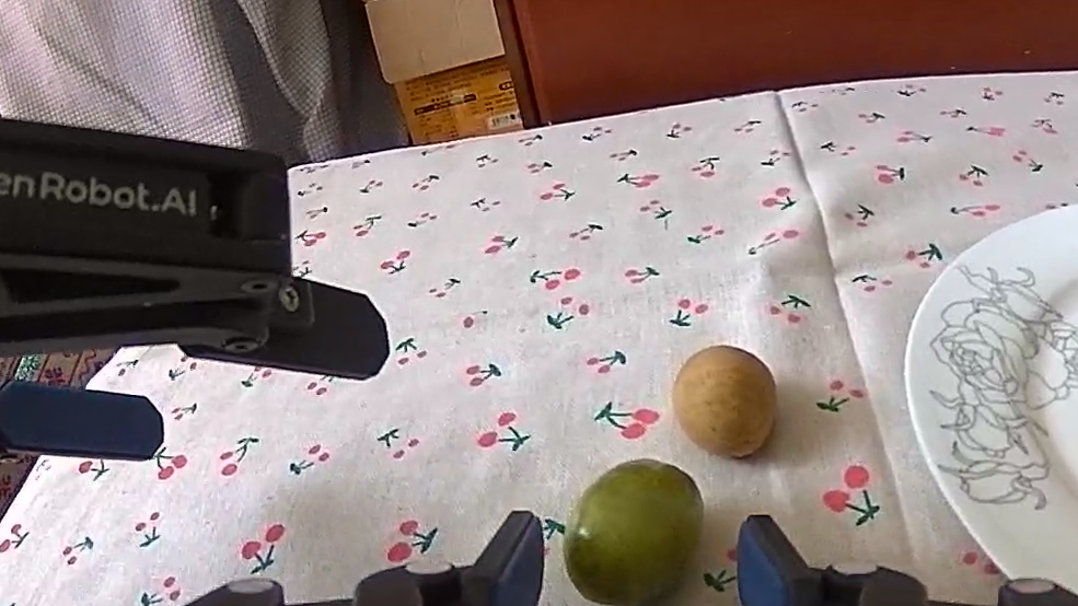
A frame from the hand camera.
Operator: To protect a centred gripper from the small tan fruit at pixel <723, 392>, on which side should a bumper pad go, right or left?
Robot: right
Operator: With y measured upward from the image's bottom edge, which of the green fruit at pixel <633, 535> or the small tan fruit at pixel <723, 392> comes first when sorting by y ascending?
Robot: the green fruit
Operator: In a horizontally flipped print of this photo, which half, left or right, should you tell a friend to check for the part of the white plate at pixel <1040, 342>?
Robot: left
